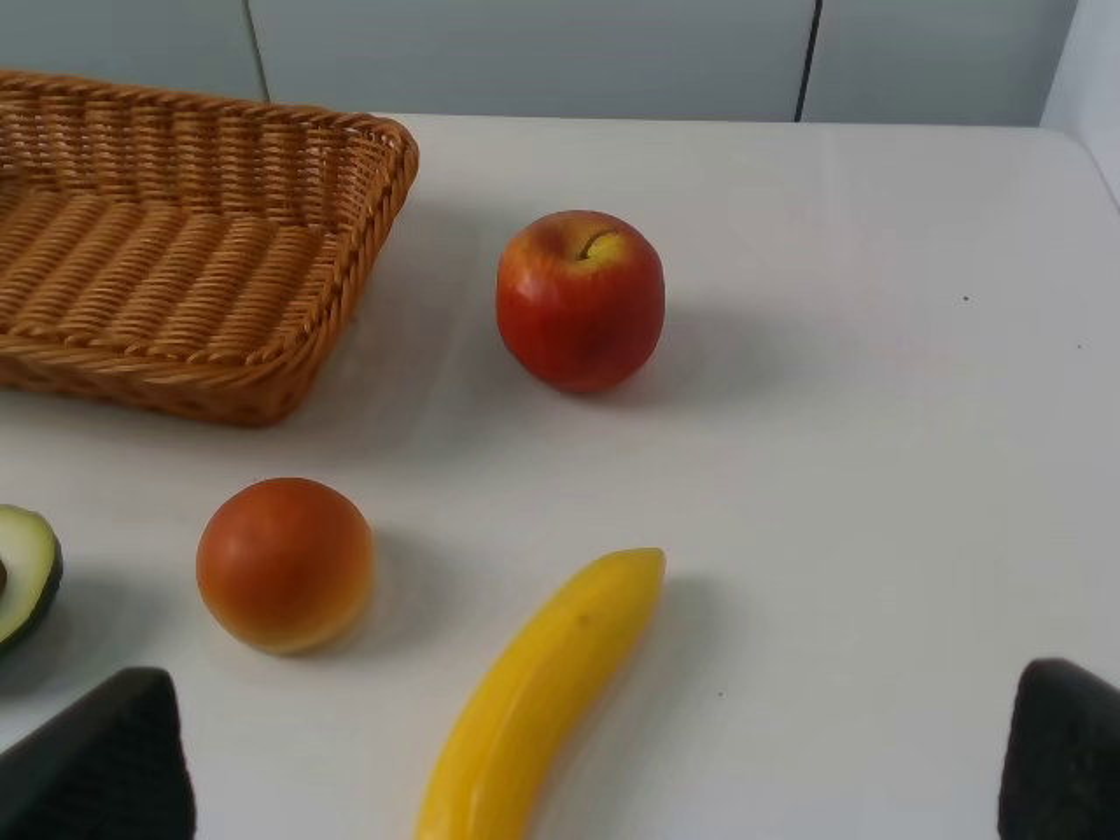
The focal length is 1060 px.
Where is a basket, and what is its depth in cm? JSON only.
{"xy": [174, 265], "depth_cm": 55.6}
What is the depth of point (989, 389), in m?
0.519
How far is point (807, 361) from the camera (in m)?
0.531
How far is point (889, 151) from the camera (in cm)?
65.1
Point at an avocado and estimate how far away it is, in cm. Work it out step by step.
Location: (20, 574)
Edge pixels: (31, 511), (31, 632)
Apparent span = 632 - 511 = 121 px
Real span ≈ 4.7 cm
Depth = focal length · real span / apparent span = 1060 · 4.7 / 121 = 41.2 cm
